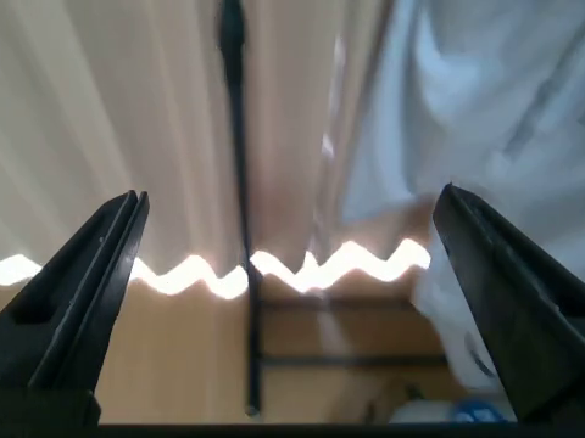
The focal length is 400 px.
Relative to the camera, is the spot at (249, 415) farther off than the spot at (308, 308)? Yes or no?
No.
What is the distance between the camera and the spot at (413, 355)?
1.045 m.
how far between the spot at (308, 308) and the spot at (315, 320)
0.037 m.
